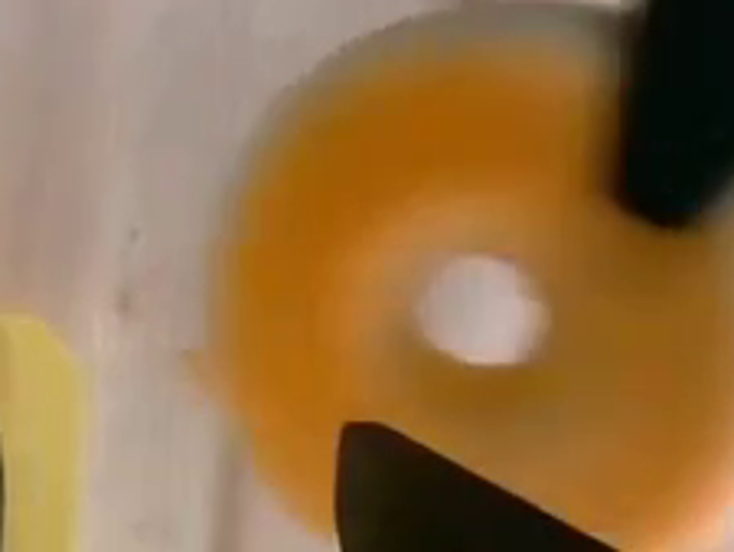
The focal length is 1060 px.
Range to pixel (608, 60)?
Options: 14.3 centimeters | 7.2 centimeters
14.3 centimeters
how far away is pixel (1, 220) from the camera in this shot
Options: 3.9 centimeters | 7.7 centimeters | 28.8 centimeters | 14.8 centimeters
28.8 centimeters
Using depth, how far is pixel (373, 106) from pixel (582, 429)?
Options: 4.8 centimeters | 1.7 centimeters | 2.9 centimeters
4.8 centimeters
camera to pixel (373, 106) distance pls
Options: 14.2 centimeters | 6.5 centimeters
14.2 centimeters
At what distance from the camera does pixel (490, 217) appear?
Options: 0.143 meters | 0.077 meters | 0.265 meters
0.143 meters
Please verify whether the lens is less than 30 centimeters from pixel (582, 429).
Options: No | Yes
Yes
